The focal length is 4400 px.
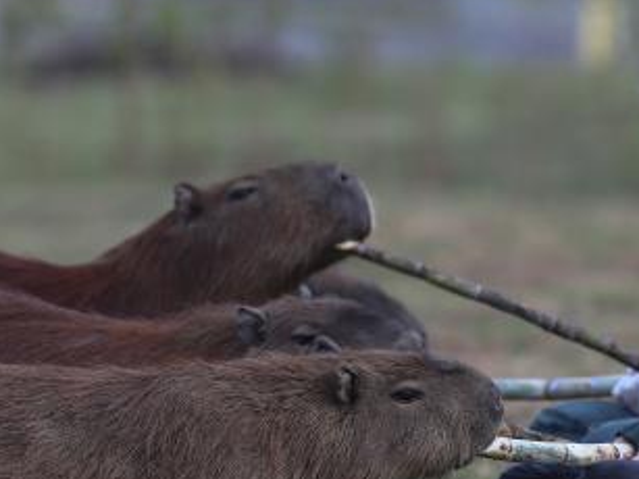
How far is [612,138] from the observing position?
3876 centimetres

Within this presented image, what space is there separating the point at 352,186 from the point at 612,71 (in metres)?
28.6

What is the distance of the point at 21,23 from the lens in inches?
1533

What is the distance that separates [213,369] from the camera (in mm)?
10950

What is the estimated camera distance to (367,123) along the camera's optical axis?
41.8m

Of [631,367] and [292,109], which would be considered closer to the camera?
[631,367]

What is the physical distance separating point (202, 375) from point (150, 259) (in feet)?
12.8

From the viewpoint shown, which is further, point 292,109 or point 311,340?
point 292,109

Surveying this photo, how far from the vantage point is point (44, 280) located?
14.3 metres

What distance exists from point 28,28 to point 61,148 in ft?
3.87

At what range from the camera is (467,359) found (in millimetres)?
23494

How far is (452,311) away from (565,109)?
14.2 meters

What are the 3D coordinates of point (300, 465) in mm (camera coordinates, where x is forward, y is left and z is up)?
(10775, 46, -553)

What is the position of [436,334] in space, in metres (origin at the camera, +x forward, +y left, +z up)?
(24.96, -0.66, -0.54)

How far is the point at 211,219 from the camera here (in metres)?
15.0

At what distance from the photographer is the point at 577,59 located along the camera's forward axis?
48.0 metres

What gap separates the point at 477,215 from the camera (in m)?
32.0

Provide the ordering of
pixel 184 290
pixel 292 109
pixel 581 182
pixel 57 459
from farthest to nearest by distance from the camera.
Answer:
pixel 292 109
pixel 581 182
pixel 184 290
pixel 57 459

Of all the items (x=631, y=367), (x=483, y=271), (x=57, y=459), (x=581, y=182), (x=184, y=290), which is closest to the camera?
(x=57, y=459)

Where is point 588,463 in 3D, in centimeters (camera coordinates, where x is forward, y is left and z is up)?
(1060, -65, -54)

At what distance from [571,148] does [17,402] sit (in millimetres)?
28155

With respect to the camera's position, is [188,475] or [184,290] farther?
[184,290]

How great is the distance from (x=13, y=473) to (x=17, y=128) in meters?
31.8
